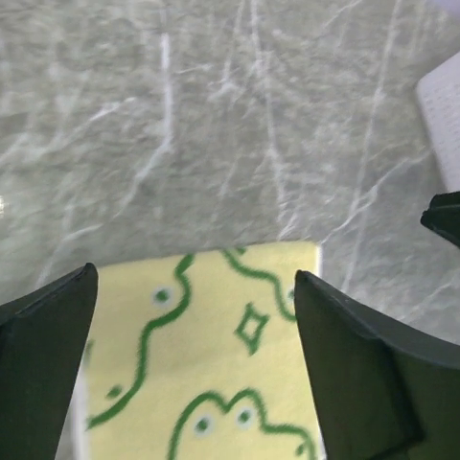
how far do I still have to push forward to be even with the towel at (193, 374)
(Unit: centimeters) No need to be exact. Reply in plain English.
Counting only the direction the gripper points, the towel at (193, 374) is ahead of the jaw tips by 3cm.
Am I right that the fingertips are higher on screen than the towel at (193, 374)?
Yes.
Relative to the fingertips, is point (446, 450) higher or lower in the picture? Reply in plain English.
In the picture, point (446, 450) appears lower than the fingertips.
